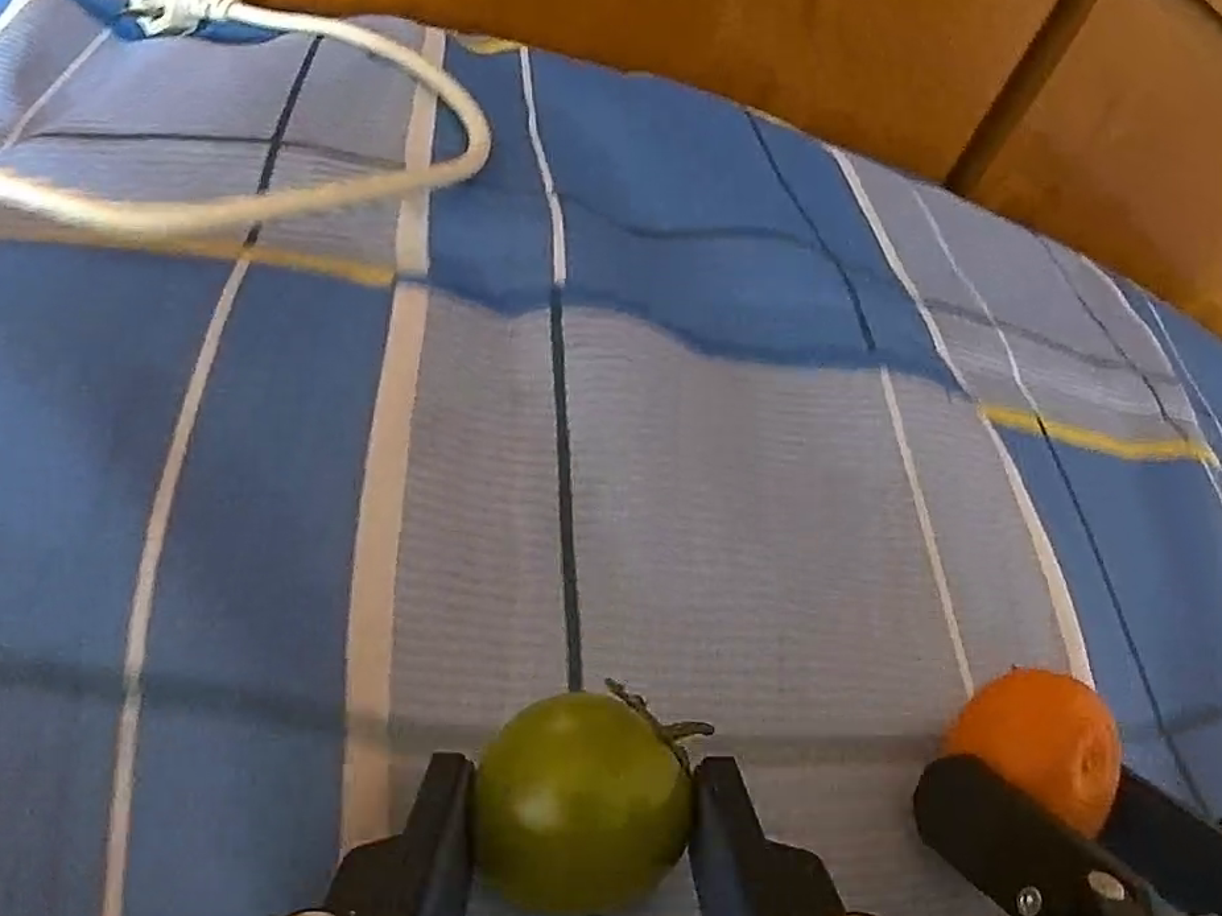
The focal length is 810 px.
- To carry the orange at pixel (1044, 731) over to the green tomato at pixel (582, 785), should the arm head toward the left side of the frame?
- Yes.
- Suppose you trimmed away the left half of the picture. Would most of the orange at pixel (1044, 731) remain?
- Yes.
